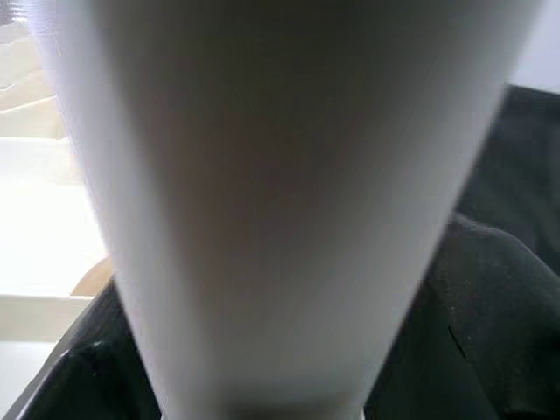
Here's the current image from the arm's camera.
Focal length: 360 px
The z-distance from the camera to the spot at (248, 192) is 6 centimetres.
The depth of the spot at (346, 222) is 7 centimetres.
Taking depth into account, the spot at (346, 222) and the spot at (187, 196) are 3 centimetres apart.
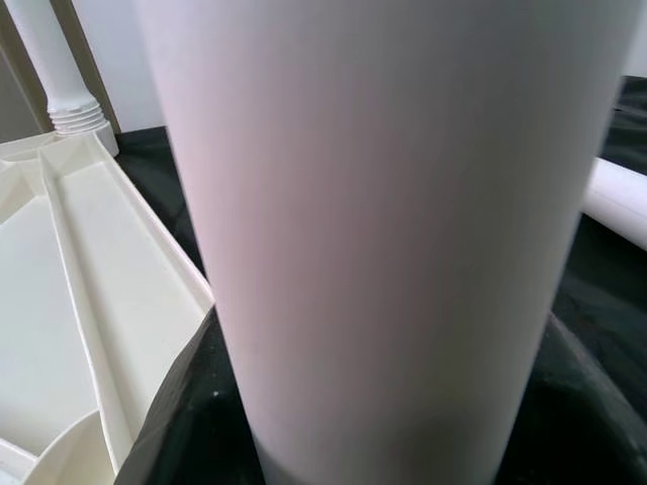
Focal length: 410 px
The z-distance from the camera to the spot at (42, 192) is 36 centimetres.
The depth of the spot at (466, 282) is 5 centimetres.
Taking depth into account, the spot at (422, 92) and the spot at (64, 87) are 46 centimetres apart.
